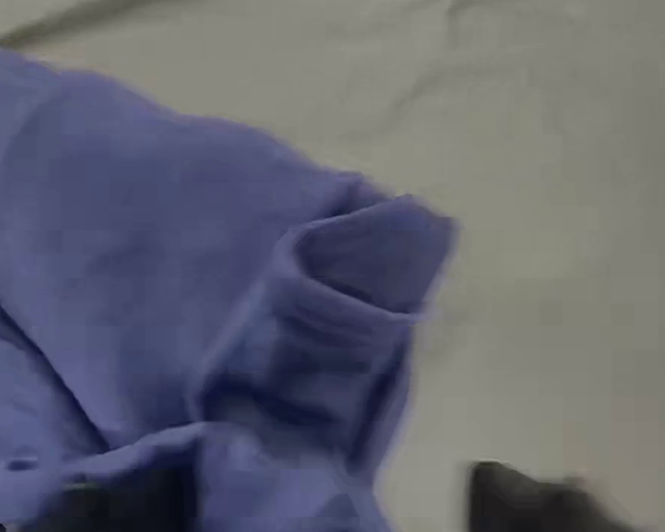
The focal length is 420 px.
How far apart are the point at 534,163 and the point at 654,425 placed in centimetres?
15.6

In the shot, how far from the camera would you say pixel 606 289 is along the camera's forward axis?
0.192 m

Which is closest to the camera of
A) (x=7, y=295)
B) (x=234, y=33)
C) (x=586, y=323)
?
(x=7, y=295)

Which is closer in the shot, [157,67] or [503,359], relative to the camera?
[503,359]

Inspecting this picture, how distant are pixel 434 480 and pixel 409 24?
0.264 meters

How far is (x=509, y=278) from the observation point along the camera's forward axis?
18.6 cm

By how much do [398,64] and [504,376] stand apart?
18.0 centimetres

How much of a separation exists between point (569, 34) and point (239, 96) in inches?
11.14

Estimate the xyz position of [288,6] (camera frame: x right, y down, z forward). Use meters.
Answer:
(-0.028, -0.168, 0.242)

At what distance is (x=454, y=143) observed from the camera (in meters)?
0.213

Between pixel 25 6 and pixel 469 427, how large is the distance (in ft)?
1.271

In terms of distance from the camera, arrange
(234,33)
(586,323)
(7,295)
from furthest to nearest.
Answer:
(234,33), (586,323), (7,295)

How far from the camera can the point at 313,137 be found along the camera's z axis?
200 mm

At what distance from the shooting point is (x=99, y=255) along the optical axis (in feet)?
0.485

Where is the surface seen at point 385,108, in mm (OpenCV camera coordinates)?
(28, -83, 215)

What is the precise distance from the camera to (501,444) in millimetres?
158

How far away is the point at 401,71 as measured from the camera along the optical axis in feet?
0.751

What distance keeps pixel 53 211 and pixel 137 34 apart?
136mm

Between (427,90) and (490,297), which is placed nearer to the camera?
(490,297)

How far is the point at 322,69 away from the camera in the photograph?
0.220 m

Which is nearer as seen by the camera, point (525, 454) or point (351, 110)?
point (525, 454)

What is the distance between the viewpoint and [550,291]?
18.7cm

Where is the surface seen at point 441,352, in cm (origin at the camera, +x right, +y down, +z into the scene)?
(4.5, 3.5, 16.9)
